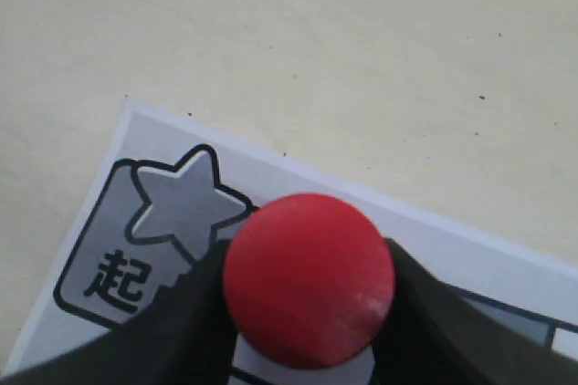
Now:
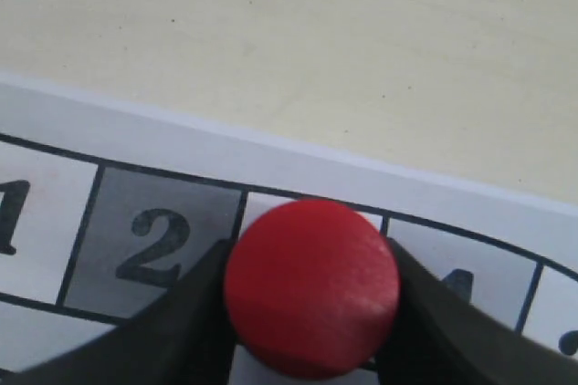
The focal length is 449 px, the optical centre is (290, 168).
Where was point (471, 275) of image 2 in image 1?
out of view
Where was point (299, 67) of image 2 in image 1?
out of view
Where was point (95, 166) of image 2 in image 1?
hidden
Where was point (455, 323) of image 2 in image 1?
on the gripper
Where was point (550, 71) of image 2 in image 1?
out of view
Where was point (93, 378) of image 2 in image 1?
on the gripper
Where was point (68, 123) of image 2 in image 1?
hidden
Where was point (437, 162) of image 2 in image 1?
out of view
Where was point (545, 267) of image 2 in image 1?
out of view
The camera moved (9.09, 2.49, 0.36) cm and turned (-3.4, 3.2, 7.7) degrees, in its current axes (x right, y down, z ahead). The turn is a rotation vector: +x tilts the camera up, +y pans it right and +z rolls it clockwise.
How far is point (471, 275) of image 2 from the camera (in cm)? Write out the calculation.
Match in image 1: out of view, so can't triangulate
Depth by eye ~ 13.9 cm
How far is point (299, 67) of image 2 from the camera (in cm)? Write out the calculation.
Match in image 1: out of view, so can't triangulate
Depth by eye ~ 14.8 cm
